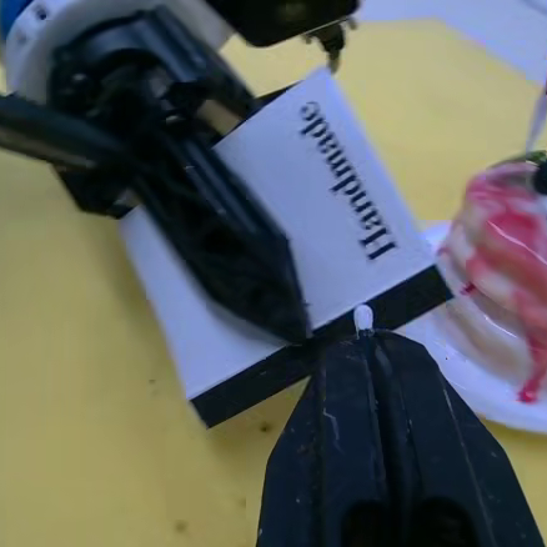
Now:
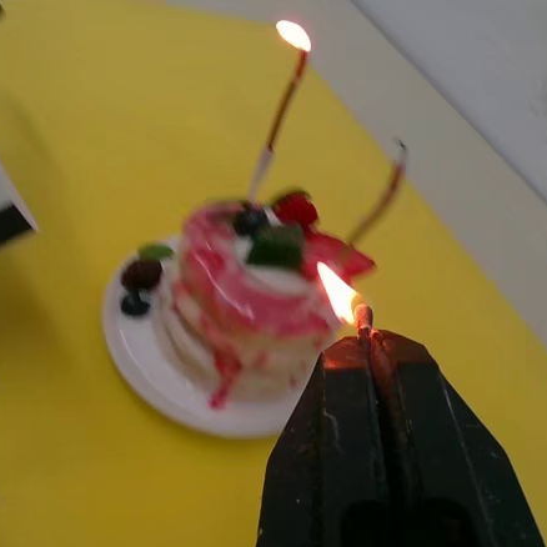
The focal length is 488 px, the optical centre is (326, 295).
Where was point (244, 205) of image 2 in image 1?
[533, 161]
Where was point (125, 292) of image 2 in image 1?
hidden
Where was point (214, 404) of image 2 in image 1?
[523, 396]
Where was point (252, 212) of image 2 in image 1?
out of view
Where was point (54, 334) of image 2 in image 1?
hidden
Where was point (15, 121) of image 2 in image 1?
hidden
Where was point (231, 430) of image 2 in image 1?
out of view
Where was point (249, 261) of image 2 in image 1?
out of view
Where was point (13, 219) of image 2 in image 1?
moved
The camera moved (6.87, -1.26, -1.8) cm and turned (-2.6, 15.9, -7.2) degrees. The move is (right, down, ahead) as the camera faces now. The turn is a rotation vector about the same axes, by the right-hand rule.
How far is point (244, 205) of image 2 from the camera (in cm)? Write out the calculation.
Same point in image 1: (533, 161)
Lens distortion: small
Without the rotation = (533, 161) rotated by (2.6, -15.9, 7.2) degrees = (404, 165)
Disparity in x = 404 − 244 = 160 px
Pixels from centre = 404 − 326 = 78 px
Depth = (focal length × move right − pixels from centre × move ahead) / disparity = (488 × 6.87 − 78 × (-1.8)) / 160 = (3352.56 − (-140.4)) / 160 = 3492.96 / 160 = 21.8 cm
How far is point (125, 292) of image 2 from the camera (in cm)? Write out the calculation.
Same point in image 1: hidden, so can't triangulate
Estimated depth ≈ 23.4 cm
